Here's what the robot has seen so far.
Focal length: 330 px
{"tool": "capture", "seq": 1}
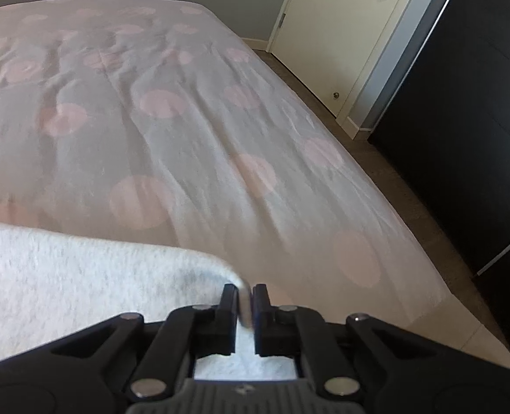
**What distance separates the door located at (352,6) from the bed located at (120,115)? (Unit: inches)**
58.5 in.

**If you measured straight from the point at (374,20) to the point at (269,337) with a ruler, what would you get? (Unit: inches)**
63.6 in.

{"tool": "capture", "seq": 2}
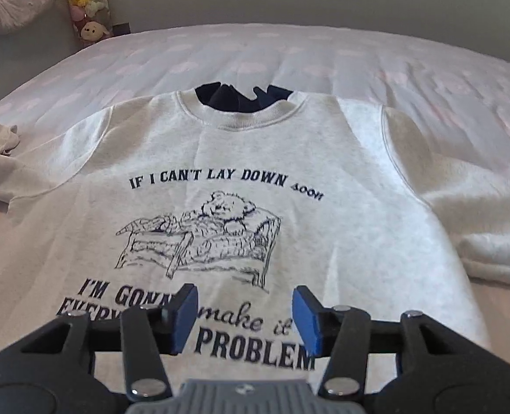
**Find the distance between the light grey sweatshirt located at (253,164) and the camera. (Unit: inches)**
14.5 in.

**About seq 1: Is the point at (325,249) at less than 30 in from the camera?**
Yes.

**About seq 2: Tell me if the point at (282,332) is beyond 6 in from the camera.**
Yes.

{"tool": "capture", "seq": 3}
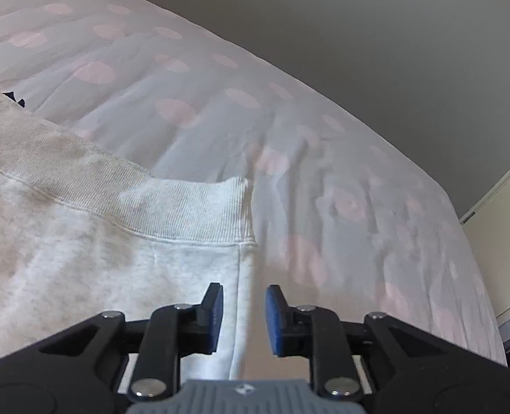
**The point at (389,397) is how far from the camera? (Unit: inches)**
2.0 in.

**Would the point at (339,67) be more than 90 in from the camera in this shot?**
No.

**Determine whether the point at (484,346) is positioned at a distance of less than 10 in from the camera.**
No.

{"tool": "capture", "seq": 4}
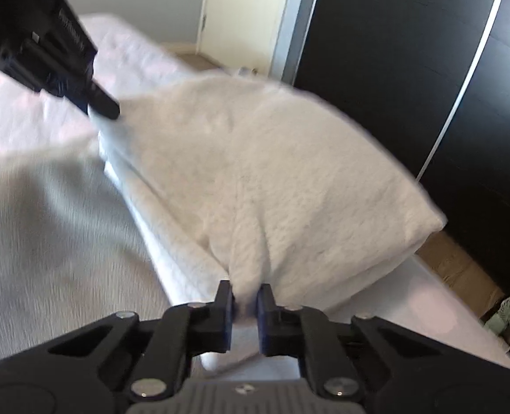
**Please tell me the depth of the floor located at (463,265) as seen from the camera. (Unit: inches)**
42.8 in.

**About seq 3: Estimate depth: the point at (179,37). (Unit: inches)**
27.5 in.

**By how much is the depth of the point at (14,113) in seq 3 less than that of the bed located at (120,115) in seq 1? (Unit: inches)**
6.0 in.

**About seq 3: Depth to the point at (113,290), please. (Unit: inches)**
7.7 in.

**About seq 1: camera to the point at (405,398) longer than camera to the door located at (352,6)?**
No.

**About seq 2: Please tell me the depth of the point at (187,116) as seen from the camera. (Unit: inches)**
16.9 in.

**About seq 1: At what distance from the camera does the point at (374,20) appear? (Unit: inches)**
51.0 in.

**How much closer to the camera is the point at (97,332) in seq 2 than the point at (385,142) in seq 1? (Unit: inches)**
55.2 in.

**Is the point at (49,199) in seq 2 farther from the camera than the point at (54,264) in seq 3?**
Yes.

